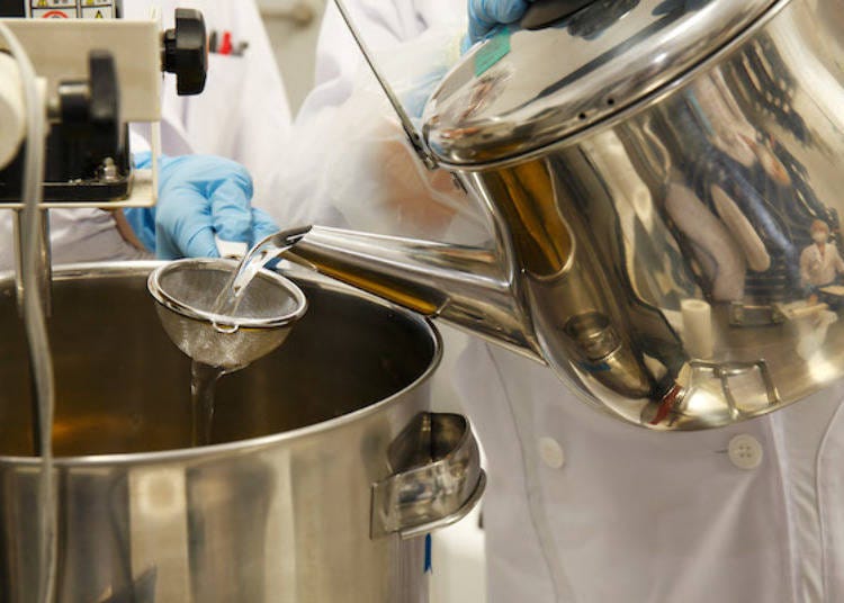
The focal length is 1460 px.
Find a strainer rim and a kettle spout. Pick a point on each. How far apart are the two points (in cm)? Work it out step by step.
Strainer rim: pixel (220, 317), depth ≈ 83.1 cm
Kettle spout: pixel (425, 280), depth ≈ 83.2 cm
Offset across the image ≈ 11.9 cm
Depth offset = 83.2 - 83.1 = 0.1 cm
Total distance = √(offset across the image² + depth offset²) = √(11.9² + 0.1²) = 11.9 cm
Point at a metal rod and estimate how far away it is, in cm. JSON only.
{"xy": [39, 260], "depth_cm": 78.4}
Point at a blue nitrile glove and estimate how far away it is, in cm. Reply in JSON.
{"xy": [198, 208], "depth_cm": 105.5}
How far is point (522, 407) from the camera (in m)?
1.111
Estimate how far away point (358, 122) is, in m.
1.161
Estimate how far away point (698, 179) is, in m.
0.716
